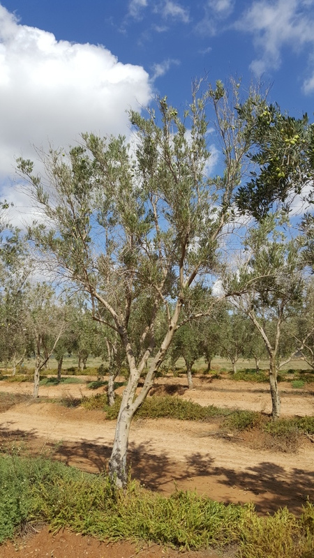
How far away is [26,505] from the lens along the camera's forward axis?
6.82 m

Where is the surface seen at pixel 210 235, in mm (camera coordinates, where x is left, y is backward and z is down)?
(-1336, -8688, -1091)

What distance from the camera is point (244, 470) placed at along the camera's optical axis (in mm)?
12453

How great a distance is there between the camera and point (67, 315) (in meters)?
26.7

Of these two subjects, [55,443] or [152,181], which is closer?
[152,181]

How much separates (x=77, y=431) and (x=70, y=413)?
14.4 ft

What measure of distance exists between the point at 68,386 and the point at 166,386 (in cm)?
1230

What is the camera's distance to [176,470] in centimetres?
1238

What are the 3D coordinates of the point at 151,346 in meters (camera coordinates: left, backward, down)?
(0.16, -9.28, 1.80)

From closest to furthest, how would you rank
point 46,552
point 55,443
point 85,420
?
point 46,552, point 55,443, point 85,420

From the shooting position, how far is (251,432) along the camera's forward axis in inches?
661

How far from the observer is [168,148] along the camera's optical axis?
29.5 feet

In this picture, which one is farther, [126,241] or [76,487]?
[126,241]

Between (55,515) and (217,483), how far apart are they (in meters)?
5.83

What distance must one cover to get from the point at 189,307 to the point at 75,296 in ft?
20.6

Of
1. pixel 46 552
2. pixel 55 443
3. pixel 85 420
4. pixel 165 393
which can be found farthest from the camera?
pixel 165 393

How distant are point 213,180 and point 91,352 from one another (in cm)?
4341

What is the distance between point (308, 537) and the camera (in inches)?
225

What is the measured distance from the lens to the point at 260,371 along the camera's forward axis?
4550 centimetres

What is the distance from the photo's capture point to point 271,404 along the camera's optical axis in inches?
1062

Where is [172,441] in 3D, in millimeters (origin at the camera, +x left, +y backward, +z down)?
(-718, -16609, 7796)

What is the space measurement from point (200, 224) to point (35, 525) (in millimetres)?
7348

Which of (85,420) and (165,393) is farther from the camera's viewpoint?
(165,393)
